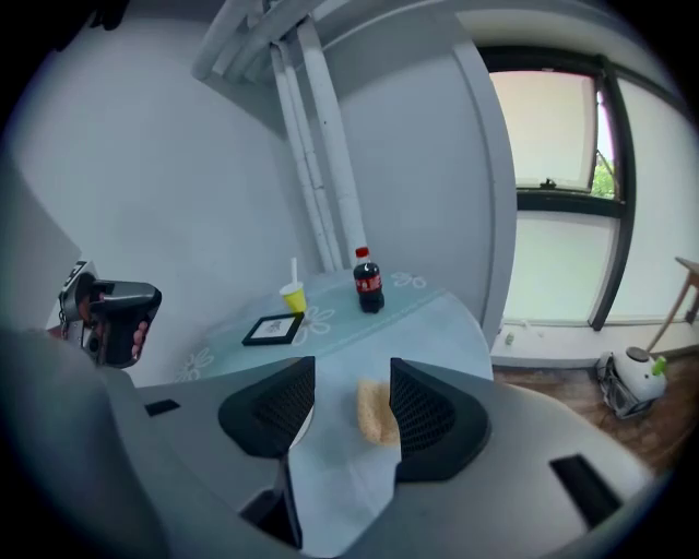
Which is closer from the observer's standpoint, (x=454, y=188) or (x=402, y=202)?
(x=454, y=188)

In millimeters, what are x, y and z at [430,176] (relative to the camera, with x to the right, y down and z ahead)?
(333, -424, 576)

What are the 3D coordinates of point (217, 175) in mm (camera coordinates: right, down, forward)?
(-626, -492, 578)

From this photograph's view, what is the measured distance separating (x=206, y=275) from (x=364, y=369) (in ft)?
2.472

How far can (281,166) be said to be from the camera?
85.7 cm

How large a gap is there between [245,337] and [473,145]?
1.008 meters

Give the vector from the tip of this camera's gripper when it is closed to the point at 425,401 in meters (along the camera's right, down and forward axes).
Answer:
(0.039, -0.001, -0.050)

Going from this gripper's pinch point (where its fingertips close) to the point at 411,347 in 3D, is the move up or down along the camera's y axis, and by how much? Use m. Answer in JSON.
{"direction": "down", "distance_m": 0.073}

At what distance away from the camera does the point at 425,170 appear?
577 mm

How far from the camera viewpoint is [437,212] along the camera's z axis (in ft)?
2.068

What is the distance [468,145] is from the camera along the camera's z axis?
17.43 inches

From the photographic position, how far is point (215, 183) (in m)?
0.579

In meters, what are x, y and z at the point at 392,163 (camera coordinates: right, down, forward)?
(0.187, -0.509, 0.626)

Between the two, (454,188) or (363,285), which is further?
(454,188)

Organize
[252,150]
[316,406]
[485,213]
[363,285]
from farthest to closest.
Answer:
[252,150], [485,213], [363,285], [316,406]

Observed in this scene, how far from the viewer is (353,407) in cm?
20.3

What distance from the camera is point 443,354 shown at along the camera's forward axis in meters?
0.245

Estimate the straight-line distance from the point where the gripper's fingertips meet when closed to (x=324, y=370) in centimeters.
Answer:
20.7

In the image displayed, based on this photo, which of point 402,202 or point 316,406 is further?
point 402,202

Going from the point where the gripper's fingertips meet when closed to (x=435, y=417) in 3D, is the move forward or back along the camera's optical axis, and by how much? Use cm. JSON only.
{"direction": "back", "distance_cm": 5.8}

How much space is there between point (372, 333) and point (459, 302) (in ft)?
0.720

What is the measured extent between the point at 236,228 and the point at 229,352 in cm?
59.7

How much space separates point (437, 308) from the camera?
1.164ft

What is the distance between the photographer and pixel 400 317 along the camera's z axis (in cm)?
36.3

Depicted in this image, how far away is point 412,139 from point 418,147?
48 millimetres

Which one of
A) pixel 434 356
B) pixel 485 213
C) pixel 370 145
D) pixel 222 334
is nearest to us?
pixel 434 356

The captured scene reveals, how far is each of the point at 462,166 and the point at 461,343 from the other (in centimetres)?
64.9
